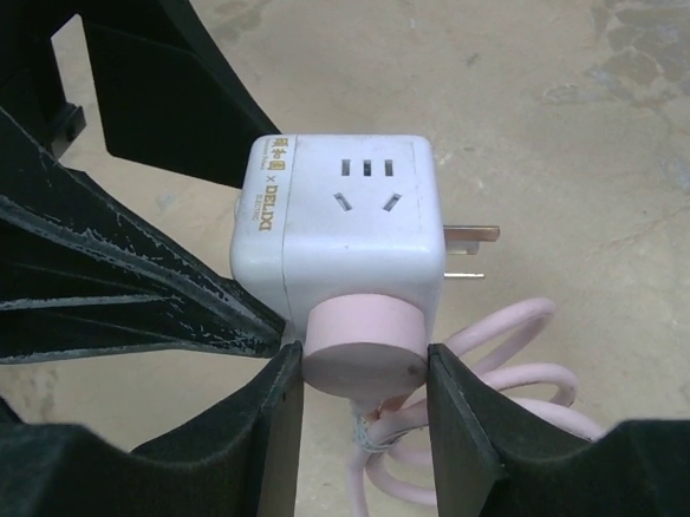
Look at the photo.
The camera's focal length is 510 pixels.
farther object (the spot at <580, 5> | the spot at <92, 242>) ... the spot at <580, 5>
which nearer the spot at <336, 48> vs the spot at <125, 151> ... the spot at <125, 151>
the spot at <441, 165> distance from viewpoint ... 0.31 m
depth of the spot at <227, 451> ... 0.07 m
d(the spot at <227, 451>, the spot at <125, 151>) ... 0.15 m
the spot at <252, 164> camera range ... 0.15 m
